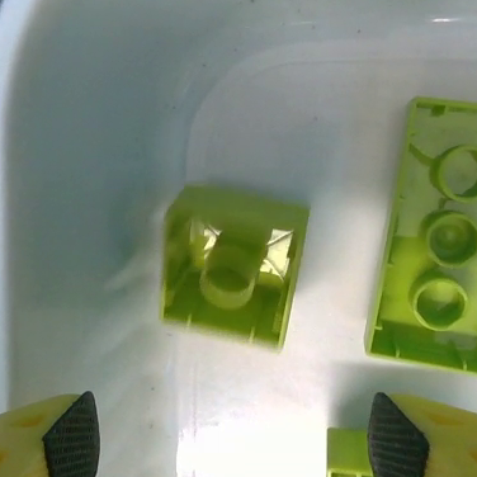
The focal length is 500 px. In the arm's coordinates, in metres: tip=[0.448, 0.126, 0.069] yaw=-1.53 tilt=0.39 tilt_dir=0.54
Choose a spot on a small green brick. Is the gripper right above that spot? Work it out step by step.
Small green brick: at (234, 265)
Spot straight below the gripper: (261, 350)
Offset right in the image ≈ -0.005 m
Offset up in the image ≈ 0.023 m
Image right, in the arm's axes = (cos(yaw), sin(yaw)) = (cos(-1.53), sin(-1.53)) = (0.041, -0.999)
Image up, in the arm's axes = (-sin(yaw), cos(yaw)) = (0.999, 0.041)
Move = offset right × image right + offset up × image up = -0.005 × (0.041, -0.999) + 0.023 × (0.999, 0.041) = (0.023, 0.006) m
New position = tip + move = (0.448, 0.126) + (0.023, 0.006) = (0.471, 0.132) m
Length of the move = √(0.023² + 0.006²) = 0.024 m
Lined up (within 0.02 m)? 0.024 ≥ 0.02, so no
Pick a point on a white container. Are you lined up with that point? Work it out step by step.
White container: at (74, 79)
Spot straight below the gripper: (261, 350)
Offset right in the image ≈ -0.028 m
Offset up in the image ≈ 0.062 m
Image right, in the arm's axes = (cos(yaw), sin(yaw)) = (cos(-1.53), sin(-1.53)) = (0.041, -0.999)
Image up, in the arm's axes = (-sin(yaw), cos(yaw)) = (0.999, 0.041)
Move = offset right × image right + offset up × image up = -0.028 × (0.041, -0.999) + 0.062 × (0.999, 0.041) = (0.061, 0.031) m
New position = tip + move = (0.448, 0.126) + (0.061, 0.031) = (0.509, 0.157) m
Length of the move = √(0.061² + 0.031²) = 0.068 m
Lined up (within 0.02 m)? 0.068 ≥ 0.02, so no
